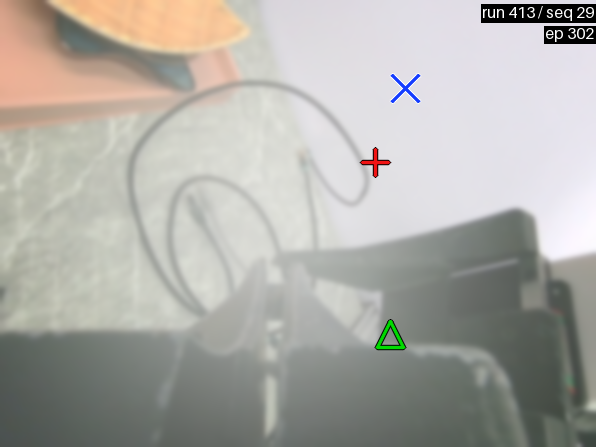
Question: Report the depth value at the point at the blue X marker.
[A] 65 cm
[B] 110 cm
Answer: A

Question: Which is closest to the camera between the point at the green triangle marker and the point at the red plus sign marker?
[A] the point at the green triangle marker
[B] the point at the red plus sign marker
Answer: A

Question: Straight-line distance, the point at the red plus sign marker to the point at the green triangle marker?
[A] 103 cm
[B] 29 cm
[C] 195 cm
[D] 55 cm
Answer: D

